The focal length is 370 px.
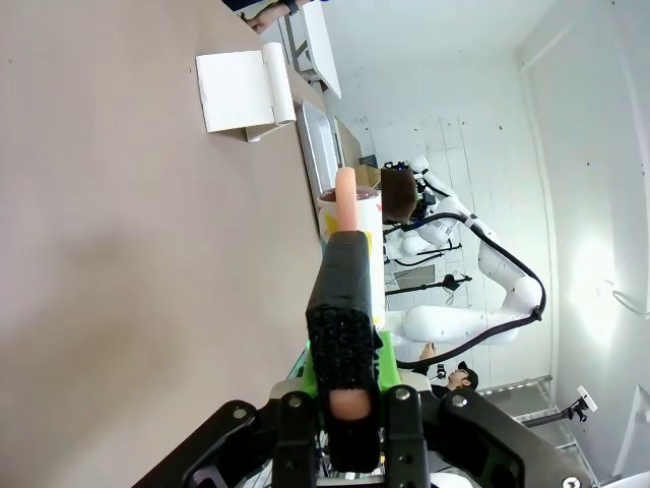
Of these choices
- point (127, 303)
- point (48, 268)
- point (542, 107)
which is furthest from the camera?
point (542, 107)

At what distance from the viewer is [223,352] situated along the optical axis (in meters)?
0.377

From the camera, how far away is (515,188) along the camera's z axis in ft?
12.756

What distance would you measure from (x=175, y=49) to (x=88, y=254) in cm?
26.2

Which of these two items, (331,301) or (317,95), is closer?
(331,301)

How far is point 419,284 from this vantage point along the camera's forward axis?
329.4cm

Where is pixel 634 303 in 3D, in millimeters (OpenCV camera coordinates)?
(2373, 315, 2182)

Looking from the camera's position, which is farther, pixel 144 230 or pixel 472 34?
pixel 472 34

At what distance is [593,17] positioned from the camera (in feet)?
5.932

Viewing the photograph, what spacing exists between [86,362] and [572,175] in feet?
12.633

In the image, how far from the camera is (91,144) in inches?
8.74

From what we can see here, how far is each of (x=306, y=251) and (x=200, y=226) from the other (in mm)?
384

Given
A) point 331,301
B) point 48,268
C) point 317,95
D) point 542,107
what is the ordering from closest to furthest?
point 331,301, point 48,268, point 317,95, point 542,107

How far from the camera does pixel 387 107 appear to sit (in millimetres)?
4116

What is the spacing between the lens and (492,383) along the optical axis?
4.339m

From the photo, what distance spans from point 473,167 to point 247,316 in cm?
415.6

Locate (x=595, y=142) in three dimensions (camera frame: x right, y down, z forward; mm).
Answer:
(2221, -1015, 2421)

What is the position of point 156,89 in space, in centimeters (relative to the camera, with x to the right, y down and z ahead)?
(-17.2, -17.0, 30.5)

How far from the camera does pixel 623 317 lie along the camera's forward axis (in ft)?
7.740

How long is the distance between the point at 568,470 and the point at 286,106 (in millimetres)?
447

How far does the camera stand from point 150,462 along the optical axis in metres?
0.232

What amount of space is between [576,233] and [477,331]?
294.6cm

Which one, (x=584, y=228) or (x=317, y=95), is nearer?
(x=317, y=95)
